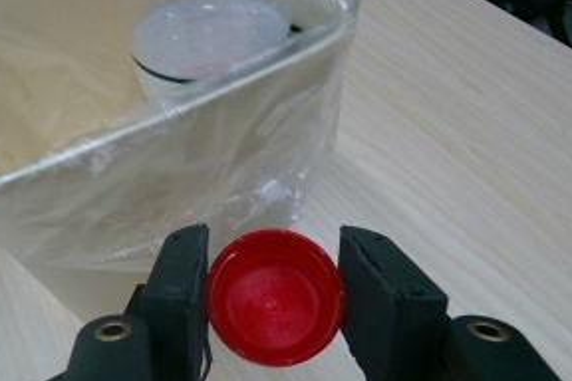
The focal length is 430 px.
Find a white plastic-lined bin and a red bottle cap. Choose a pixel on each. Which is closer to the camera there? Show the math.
White plastic-lined bin: pixel (114, 191), depth ≈ 13.4 cm
Red bottle cap: pixel (273, 290), depth ≈ 9.4 cm
Comparison: 9.4 < 13.4
Closer to the camera: red bottle cap
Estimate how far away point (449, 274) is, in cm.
25.8
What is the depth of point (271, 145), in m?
0.165
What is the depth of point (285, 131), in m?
0.164
